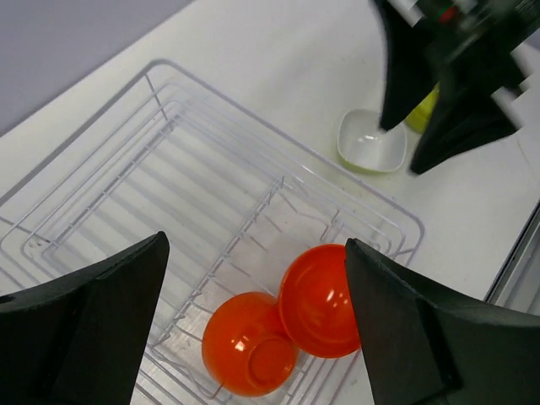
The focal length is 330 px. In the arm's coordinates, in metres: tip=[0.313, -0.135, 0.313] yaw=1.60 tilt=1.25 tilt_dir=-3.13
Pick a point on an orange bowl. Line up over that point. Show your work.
Orange bowl: pixel (315, 307)
Where the gripper would land: (250, 294)
Gap right in the image: about 0.071 m
Gap up in the image: about -0.013 m
Image right, in the arm's axes = (cos(yaw), sin(yaw)) = (cos(1.60), sin(1.60)) = (-0.029, 1.000)
Image up, in the arm's axes = (-sin(yaw), cos(yaw)) = (-1.000, -0.029)
Move = gap right * image right + gap up * image up = 0.071 * (-0.029, 1.000) + (-0.013) * (-1.000, -0.029) = (0.011, 0.071) m
Goal = tip + move = (0.313, -0.135) + (0.011, 0.071) = (0.324, -0.064) m
Length of the move = sqrt(0.011^2 + 0.071^2) = 0.072 m
Lined up already (within 0.02 m)? 0.072 >= 0.02, so no
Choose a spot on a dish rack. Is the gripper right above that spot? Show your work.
Dish rack: pixel (173, 159)
Where the gripper would land: (250, 294)
Gap right in the image: about -0.124 m
Gap up in the image: about 0.206 m
Image right, in the arm's axes = (cos(yaw), sin(yaw)) = (cos(1.60), sin(1.60)) = (-0.029, 1.000)
Image up, in the arm's axes = (-sin(yaw), cos(yaw)) = (-1.000, -0.029)
Move = gap right * image right + gap up * image up = -0.124 * (-0.029, 1.000) + 0.206 * (-1.000, -0.029) = (-0.202, -0.130) m
Goal = tip + move = (0.313, -0.135) + (-0.202, -0.130) = (0.111, -0.265) m
Length of the move = sqrt((-0.202)^2 + (-0.130)^2) = 0.240 m
Lined up (within 0.02 m)? 0.240 >= 0.02, so no
